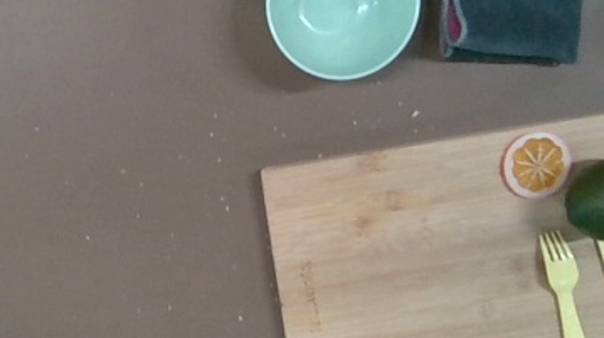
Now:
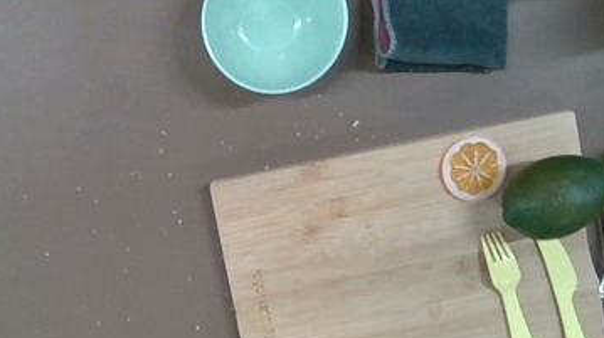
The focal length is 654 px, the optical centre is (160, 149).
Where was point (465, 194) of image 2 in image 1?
[526, 191]
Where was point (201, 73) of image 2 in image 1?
[257, 55]
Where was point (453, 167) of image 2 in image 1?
[515, 162]
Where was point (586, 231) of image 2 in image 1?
out of view
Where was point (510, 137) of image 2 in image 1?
[577, 133]
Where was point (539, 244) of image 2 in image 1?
[599, 245]
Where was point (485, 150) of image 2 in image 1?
[550, 146]
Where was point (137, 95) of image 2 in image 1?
[189, 75]
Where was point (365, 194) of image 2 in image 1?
[423, 187]
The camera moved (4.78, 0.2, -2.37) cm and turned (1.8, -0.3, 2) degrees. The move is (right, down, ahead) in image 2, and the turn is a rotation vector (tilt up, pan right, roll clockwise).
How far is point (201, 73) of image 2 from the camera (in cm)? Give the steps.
In image 1: (257, 55)
Lens distortion: small
With the camera's turn undone = (257, 55) rotated by (-1.8, 0.3, -2) degrees = (257, 72)
Shift in x = 257 - 201 = 56 px
Pixels from centre = 257 - 160 = 97 px
Depth = (focal length * move right - pixels from centre * move ahead) / shift = (654 * 4.78 - 97 * (-2.37)) / 56 = (3126.12 - (-229.89)) / 56 = 3356.01 / 56 = 59.9 cm
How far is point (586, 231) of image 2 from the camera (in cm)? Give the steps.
In image 1: out of view, so can't triangulate
Estimated depth ~ 58.1 cm
